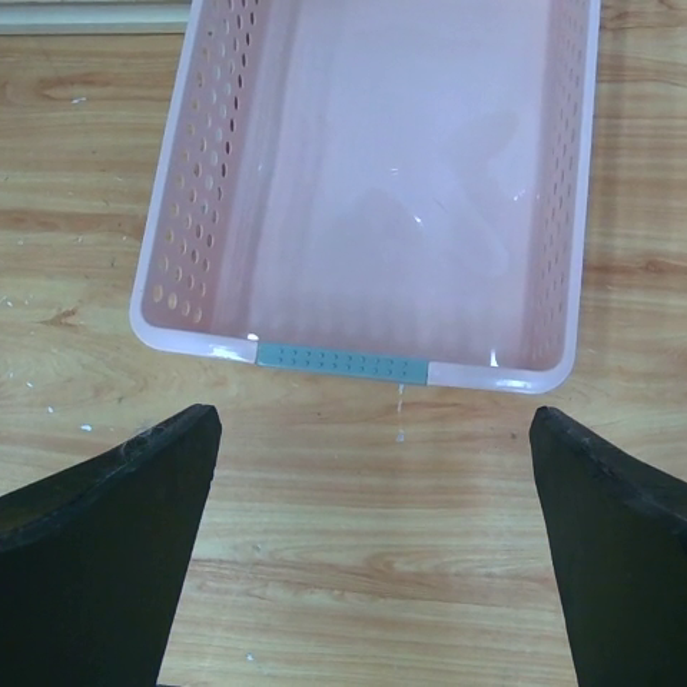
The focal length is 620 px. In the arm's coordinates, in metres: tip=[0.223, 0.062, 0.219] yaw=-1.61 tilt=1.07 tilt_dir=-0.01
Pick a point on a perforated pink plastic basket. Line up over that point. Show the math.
Perforated pink plastic basket: pixel (162, 244)
Going straight down, the gripper lands at: (408, 447)
Offset right in the picture ≈ -0.119 m
Offset up in the picture ≈ 0.096 m
Picture right, in the arm's axes = (cos(yaw), sin(yaw)) = (cos(-1.61), sin(-1.61)) = (-0.039, -0.999)
Picture up, in the arm's axes = (-sin(yaw), cos(yaw)) = (0.999, -0.039)
Move = offset right × picture right + offset up × picture up = -0.119 × (-0.039, -0.999) + 0.096 × (0.999, -0.039) = (0.101, 0.115) m
Target = tip + move = (0.223, 0.062) + (0.101, 0.115) = (0.324, 0.177) m
Length of the move = √(0.101² + 0.115²) = 0.153 m
Lined up before the move (within 0.02 m)? 0.153 ≥ 0.02, so no
